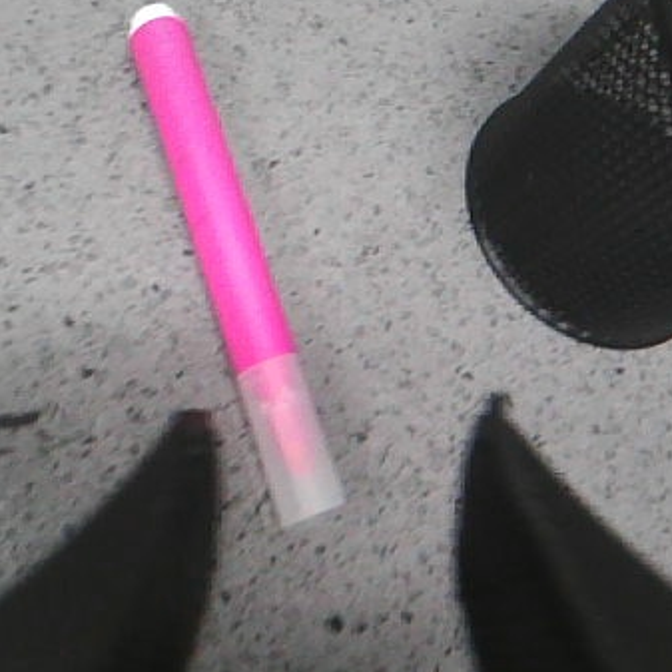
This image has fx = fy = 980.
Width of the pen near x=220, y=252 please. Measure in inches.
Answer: 0.6 in.
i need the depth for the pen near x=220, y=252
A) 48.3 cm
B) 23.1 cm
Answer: B
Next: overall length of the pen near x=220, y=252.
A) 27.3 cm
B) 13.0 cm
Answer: B
